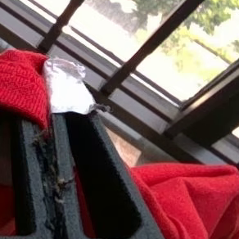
Input: Quick one: depth of the point at 187,144?
[A] 196.0 cm [B] 96.7 cm
Output: B
Input: Would you say the point at 209,84 sits under 140 cm away from the camera?
[A] No [B] Yes
Output: B
Input: So how far away from us is the point at 237,156 in this picture?
[A] 99.4 cm [B] 222.5 cm [C] 148.7 cm [D] 332.8 cm
Output: A
